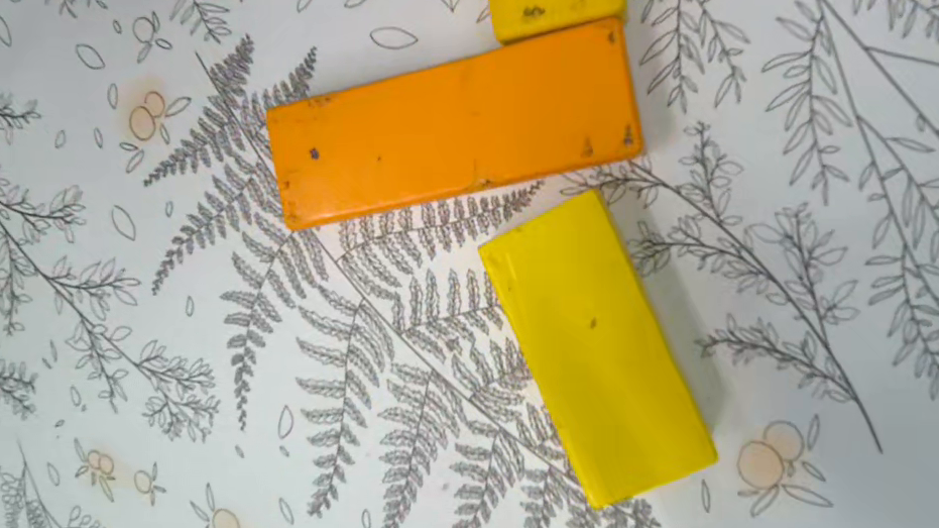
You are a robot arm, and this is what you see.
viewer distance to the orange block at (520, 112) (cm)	15.1
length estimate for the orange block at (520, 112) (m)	0.086
